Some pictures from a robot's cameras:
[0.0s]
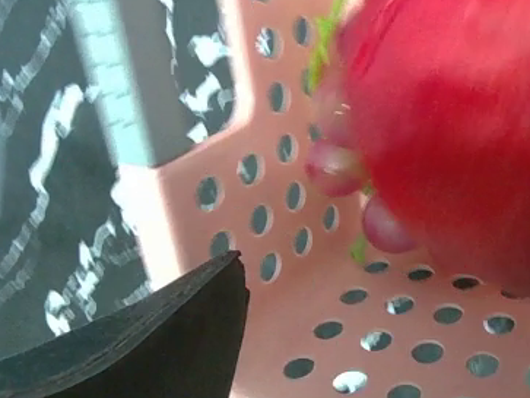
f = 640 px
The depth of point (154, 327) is 10.2 centimetres.
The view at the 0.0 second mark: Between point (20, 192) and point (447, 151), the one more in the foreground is point (447, 151).
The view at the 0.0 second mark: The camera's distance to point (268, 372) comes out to 16.2 centimetres.
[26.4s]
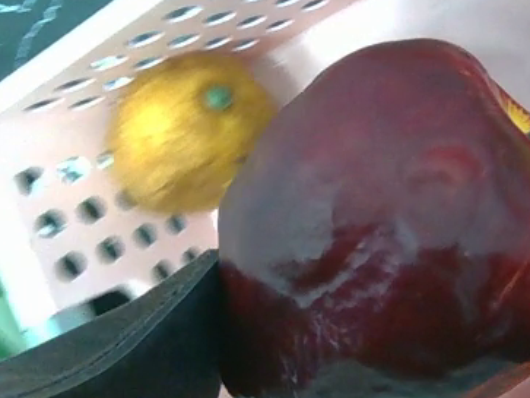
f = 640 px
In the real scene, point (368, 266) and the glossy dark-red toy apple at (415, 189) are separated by 1.5 centimetres, point to point.
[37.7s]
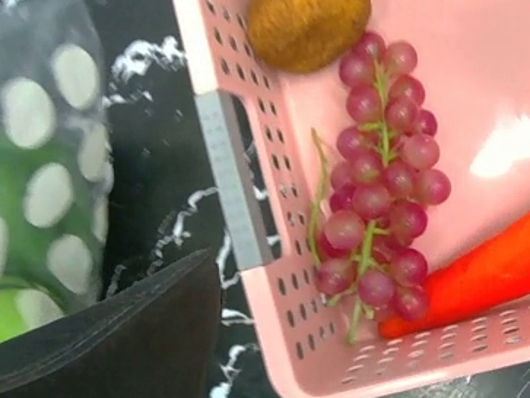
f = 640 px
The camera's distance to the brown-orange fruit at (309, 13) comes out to 29.1 centimetres.
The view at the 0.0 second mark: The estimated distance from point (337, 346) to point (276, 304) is 2.4 centimetres.
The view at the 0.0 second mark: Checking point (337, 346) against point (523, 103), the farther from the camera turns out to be point (337, 346).
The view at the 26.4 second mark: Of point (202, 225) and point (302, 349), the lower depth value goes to point (302, 349).
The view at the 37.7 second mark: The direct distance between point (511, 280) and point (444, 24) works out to 14.1 centimetres.
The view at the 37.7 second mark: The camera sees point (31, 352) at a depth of 9.5 centimetres.
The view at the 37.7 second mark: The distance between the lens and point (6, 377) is 8.4 centimetres.
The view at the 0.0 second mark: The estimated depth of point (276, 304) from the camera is 18.3 centimetres.
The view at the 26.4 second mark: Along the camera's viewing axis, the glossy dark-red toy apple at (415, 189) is 10.0 centimetres out.
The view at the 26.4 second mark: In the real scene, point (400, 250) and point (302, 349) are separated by 2.6 centimetres, point to point.
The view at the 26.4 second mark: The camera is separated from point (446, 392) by 10.7 centimetres.
